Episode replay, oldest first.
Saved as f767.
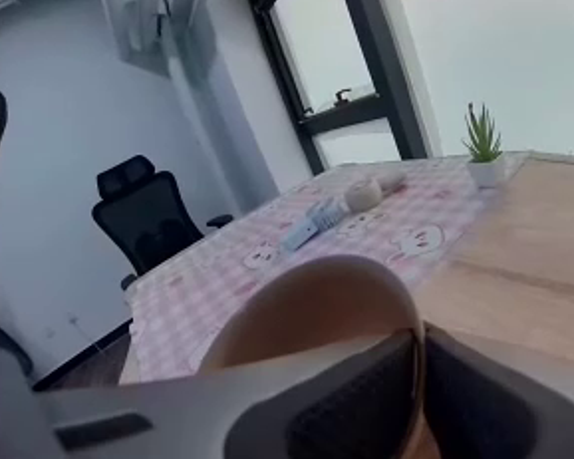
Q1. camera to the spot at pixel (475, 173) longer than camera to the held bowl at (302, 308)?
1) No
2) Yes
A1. 2)

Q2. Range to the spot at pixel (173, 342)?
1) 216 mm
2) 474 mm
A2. 2)

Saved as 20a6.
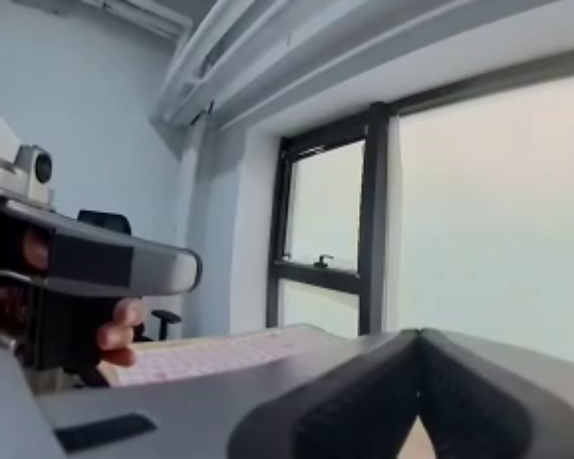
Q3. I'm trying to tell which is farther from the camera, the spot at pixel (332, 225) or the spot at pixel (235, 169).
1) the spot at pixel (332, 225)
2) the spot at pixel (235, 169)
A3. 2)

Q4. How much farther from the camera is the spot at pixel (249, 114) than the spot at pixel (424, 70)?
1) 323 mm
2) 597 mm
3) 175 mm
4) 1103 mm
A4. 4)

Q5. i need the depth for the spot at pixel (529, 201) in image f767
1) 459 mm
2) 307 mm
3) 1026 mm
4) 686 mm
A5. 2)

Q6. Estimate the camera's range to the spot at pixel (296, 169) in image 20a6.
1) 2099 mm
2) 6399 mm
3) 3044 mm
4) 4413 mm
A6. 1)

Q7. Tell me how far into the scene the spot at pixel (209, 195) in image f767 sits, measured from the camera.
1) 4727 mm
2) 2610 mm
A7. 2)

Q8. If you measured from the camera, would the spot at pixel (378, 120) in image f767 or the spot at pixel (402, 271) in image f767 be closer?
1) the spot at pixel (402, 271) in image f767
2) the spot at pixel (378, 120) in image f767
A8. 1)

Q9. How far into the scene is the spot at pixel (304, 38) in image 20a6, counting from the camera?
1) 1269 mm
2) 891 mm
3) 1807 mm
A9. 1)

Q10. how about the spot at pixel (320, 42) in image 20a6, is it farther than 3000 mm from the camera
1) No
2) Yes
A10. 1)

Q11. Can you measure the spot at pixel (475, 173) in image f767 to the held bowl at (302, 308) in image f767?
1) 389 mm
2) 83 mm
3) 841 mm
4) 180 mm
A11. 1)

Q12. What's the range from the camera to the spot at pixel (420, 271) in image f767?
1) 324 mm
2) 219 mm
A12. 1)

